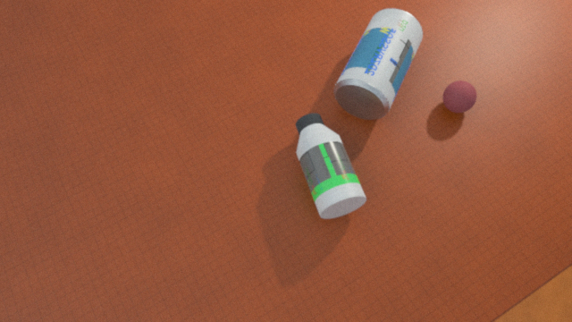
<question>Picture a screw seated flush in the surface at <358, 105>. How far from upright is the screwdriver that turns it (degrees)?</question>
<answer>90</answer>
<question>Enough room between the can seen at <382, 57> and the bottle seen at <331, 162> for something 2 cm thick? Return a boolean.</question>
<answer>True</answer>
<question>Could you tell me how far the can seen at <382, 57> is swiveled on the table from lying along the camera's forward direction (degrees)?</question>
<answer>27</answer>
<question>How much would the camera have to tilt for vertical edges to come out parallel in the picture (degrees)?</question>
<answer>63</answer>
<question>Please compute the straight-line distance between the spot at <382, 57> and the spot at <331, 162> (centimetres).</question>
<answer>13</answer>
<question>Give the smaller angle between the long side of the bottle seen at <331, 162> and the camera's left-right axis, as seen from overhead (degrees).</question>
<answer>72</answer>
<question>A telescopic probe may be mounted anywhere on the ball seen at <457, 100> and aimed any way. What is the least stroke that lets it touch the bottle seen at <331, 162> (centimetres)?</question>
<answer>14</answer>
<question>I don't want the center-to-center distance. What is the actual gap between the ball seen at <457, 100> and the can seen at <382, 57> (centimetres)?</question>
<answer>5</answer>
